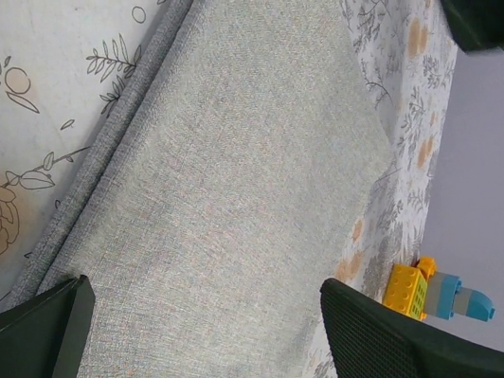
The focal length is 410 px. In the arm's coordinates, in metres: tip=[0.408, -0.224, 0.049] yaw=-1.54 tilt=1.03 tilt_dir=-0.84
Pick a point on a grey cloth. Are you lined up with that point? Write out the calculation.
Grey cloth: at (207, 237)
Going straight down, the gripper lands at: (136, 261)
Gap right in the picture ≈ 0.047 m
Gap up in the picture ≈ 0.000 m
Picture right, in the arm's axes = (cos(yaw), sin(yaw)) = (cos(-1.54), sin(-1.54)) = (0.031, -1.000)
Picture up, in the arm's axes = (-sin(yaw), cos(yaw)) = (1.000, 0.031)
Move = gap right * picture right + gap up * picture up = 0.047 * (0.031, -1.000) + 0.000 * (1.000, 0.031) = (0.001, -0.047) m
Target = tip + move = (0.408, -0.224) + (0.001, -0.047) = (0.409, -0.271) m
Distance to move = sqrt(0.001^2 + (-0.047)^2) = 0.047 m
Lined up (within 0.02 m)? 0.047 >= 0.02, so no
